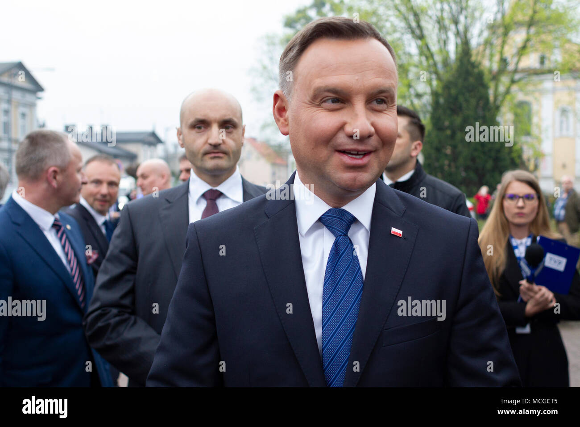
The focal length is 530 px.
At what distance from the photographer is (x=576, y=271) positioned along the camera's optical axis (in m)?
3.88

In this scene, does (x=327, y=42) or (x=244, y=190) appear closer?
(x=327, y=42)

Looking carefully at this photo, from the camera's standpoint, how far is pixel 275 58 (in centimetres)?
2952

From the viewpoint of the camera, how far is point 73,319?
3.54 m

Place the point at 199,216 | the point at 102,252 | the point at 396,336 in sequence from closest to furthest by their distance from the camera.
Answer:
1. the point at 396,336
2. the point at 199,216
3. the point at 102,252

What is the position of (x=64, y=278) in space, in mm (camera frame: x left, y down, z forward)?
(1507, 430, 3510)

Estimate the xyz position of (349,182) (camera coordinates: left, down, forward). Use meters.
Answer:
(-0.19, -0.10, 1.71)

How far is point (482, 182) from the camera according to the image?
19469 millimetres

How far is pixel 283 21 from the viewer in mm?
29422

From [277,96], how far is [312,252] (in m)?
0.59

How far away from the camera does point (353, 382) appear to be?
1599mm

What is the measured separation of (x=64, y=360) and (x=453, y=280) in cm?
276

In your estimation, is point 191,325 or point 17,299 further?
point 17,299

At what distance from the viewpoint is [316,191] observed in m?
1.86

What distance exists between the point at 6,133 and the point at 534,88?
3206cm

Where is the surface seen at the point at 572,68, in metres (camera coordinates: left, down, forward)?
(-12.13, -6.21, 22.59)

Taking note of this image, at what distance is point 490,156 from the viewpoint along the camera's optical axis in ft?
63.8

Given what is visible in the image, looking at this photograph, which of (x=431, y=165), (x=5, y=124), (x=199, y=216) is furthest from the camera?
(x=5, y=124)

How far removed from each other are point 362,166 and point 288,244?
0.36m

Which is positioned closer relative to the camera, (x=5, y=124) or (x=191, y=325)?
(x=191, y=325)

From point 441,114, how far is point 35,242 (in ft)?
62.0

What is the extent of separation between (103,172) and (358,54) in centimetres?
497

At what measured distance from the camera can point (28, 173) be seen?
3793 millimetres
